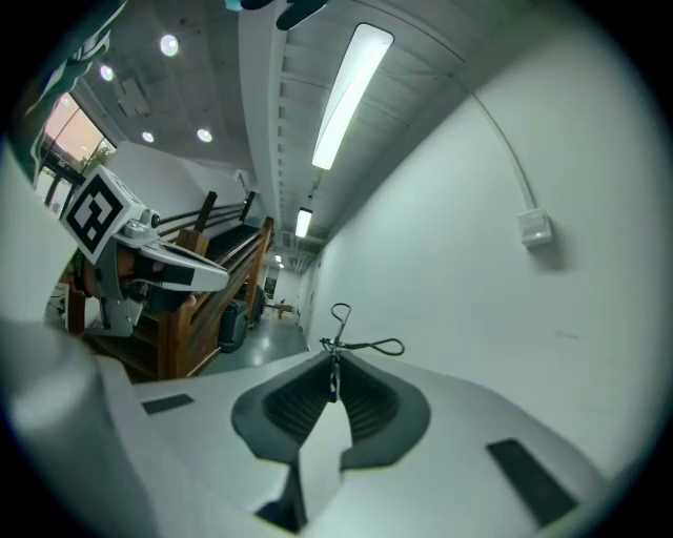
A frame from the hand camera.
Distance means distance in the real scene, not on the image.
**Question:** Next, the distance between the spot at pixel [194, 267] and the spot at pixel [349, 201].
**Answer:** 2.52 m

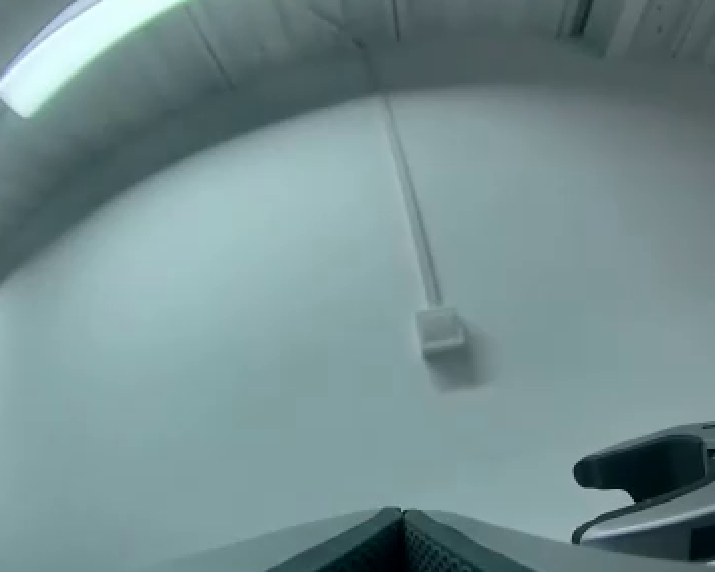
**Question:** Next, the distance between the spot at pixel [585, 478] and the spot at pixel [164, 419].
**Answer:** 0.85 m

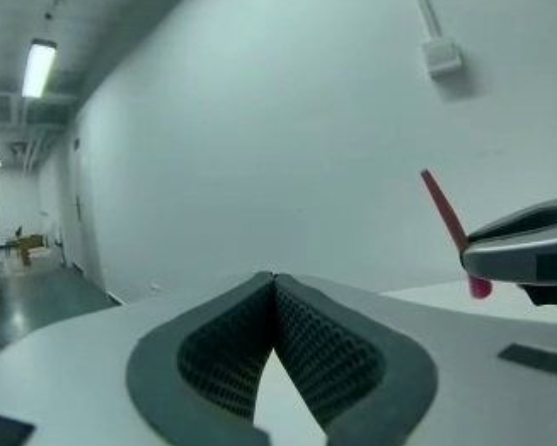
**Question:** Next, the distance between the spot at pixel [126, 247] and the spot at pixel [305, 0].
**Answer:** 2.06 m

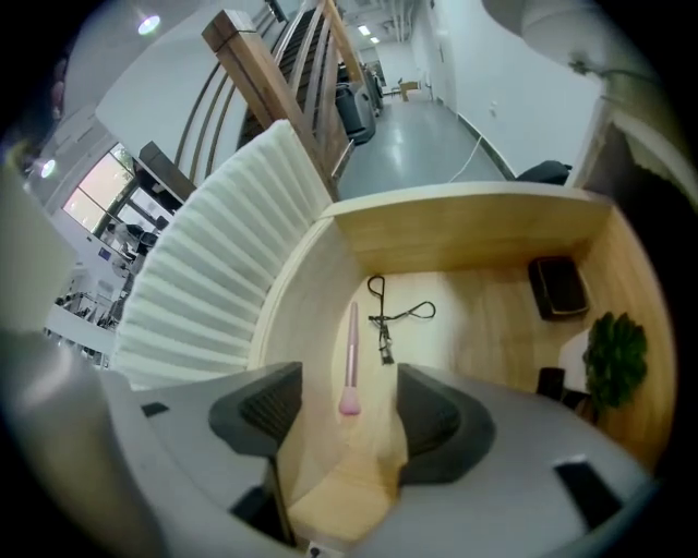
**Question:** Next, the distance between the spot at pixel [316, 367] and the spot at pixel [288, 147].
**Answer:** 0.17 m

